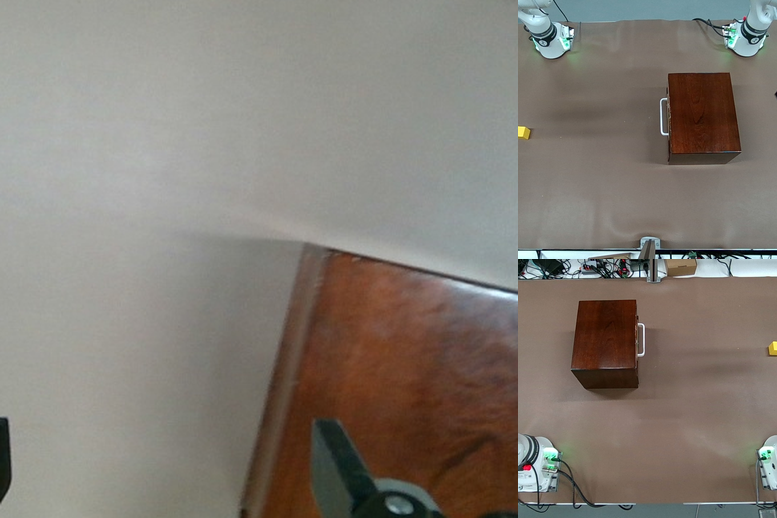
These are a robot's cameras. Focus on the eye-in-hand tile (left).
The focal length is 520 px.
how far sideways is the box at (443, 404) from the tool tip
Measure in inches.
Right by 8.2 inches
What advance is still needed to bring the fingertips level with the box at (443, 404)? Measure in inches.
About 9.2 inches
